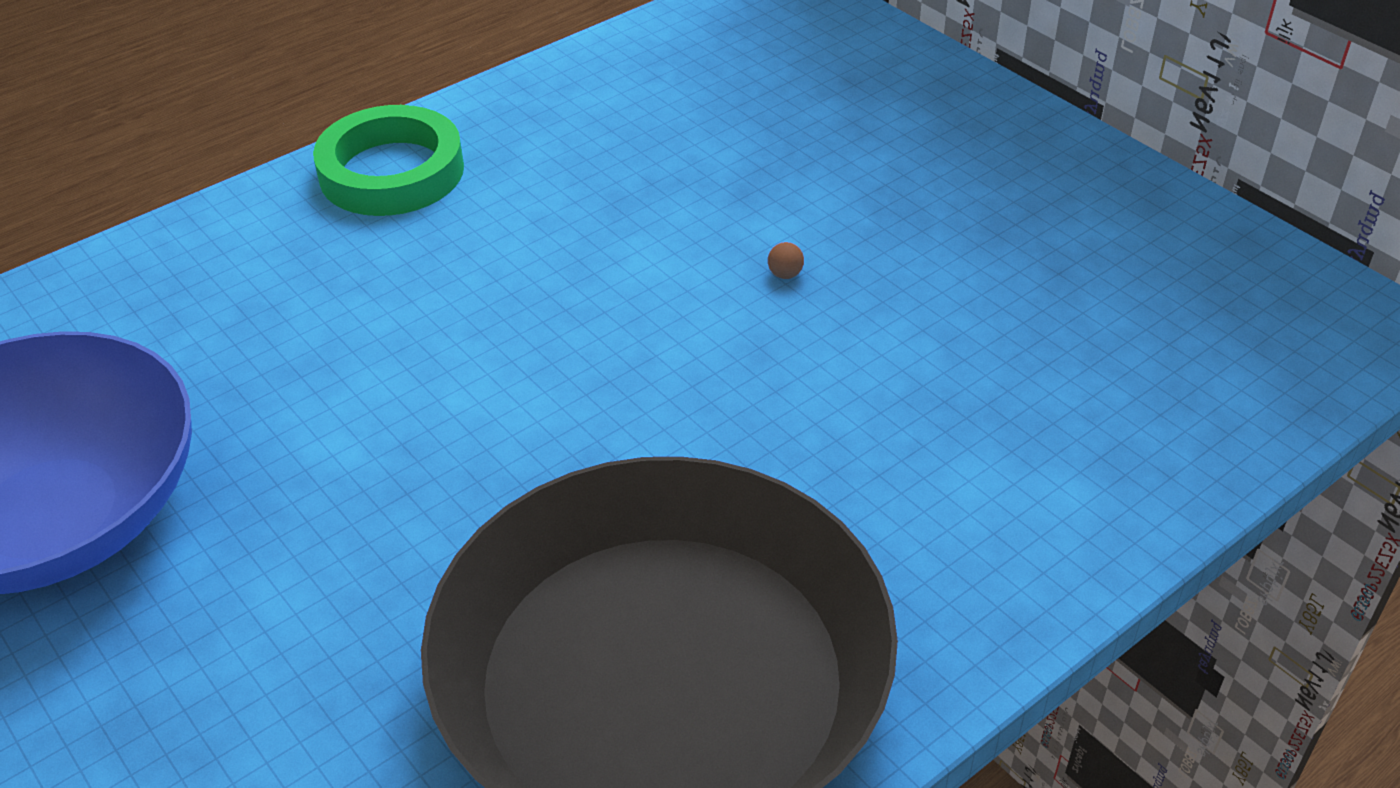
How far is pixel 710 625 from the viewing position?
0.80m

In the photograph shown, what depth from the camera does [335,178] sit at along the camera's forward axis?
1065mm

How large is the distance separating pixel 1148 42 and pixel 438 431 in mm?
584

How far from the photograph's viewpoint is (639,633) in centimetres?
79.7

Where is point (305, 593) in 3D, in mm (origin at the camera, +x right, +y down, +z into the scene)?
(-220, 111, 825)

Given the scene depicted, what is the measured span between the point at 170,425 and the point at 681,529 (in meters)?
0.31

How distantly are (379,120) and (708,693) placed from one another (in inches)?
22.17

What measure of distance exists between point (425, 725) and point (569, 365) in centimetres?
27.6

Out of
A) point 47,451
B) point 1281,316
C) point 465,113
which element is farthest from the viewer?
point 465,113

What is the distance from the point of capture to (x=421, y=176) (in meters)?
1.06

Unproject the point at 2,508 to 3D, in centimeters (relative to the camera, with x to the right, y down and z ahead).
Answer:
(-41.0, 6.7, 86.9)

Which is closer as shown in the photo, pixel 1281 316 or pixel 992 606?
pixel 992 606

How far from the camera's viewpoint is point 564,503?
2.708 ft

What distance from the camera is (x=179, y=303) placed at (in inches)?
39.59

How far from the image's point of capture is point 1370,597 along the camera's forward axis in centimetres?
115.1

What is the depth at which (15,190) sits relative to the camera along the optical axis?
101.23 inches

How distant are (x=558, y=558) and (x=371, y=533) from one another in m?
0.12

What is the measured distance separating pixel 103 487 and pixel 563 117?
46.2cm

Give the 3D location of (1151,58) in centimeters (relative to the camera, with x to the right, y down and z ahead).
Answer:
(32.9, -24.5, 107.9)

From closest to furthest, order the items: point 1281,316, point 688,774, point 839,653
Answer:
point 688,774
point 839,653
point 1281,316

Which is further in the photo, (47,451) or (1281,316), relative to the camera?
(1281,316)

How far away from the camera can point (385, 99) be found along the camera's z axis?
2758mm
